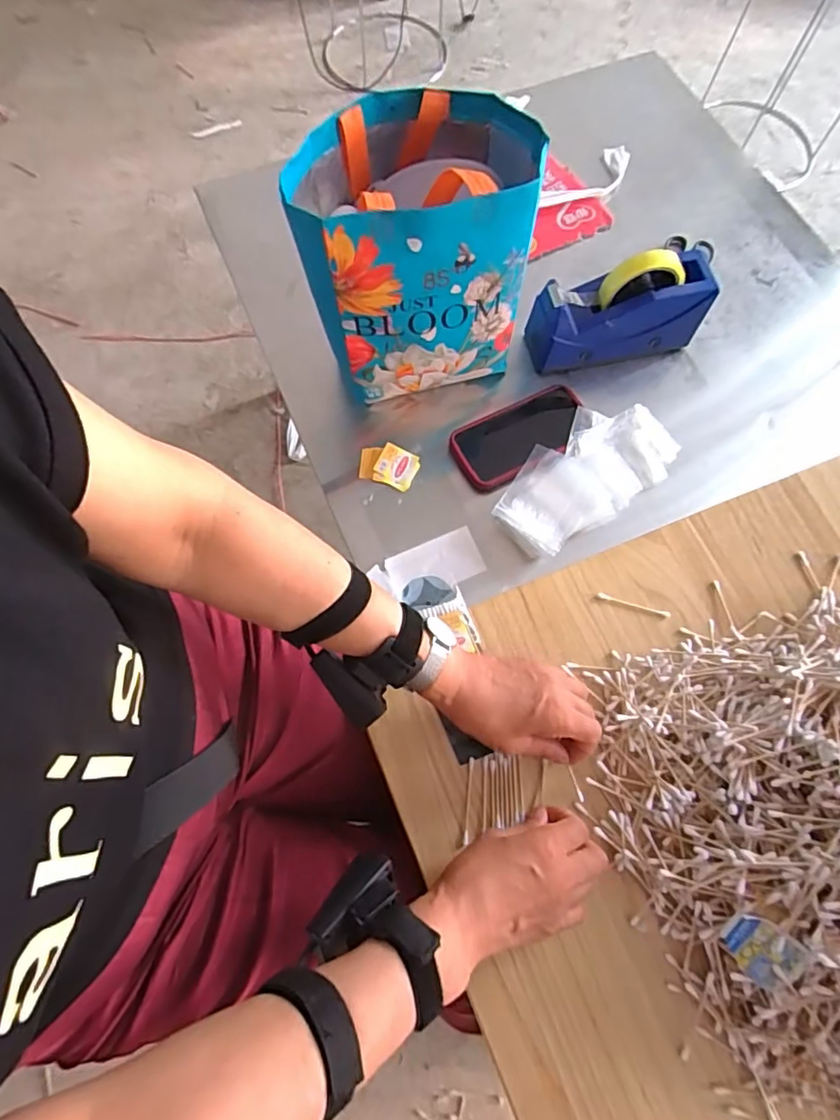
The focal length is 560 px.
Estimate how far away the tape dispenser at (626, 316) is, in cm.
67.6
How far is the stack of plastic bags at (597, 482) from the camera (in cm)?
66.2
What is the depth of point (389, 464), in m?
0.665
